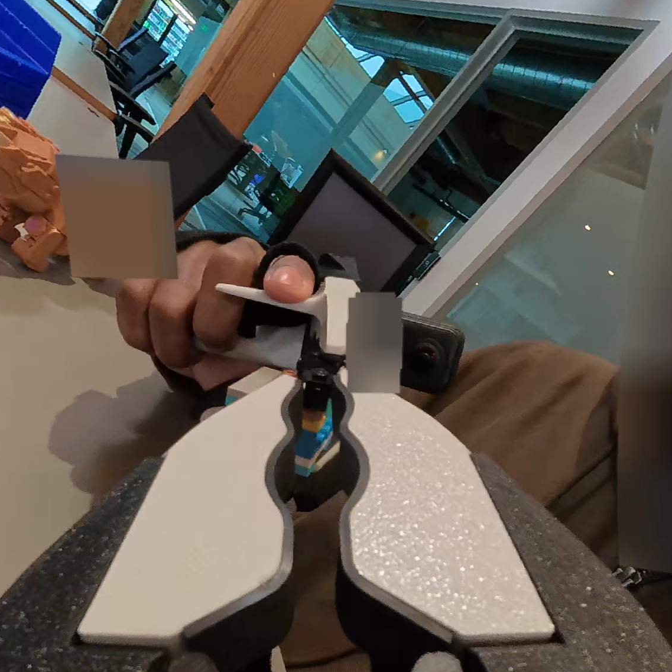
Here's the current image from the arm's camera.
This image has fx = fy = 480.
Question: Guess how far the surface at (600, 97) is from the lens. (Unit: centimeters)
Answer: 226.5 centimeters

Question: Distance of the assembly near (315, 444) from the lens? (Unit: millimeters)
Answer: 146 millimeters

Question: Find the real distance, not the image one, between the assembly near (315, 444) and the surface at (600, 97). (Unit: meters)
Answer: 2.599 meters

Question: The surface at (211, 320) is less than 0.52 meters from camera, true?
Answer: yes

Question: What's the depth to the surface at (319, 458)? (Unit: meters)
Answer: 0.158 meters

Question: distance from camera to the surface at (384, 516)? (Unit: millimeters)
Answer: 78 millimeters

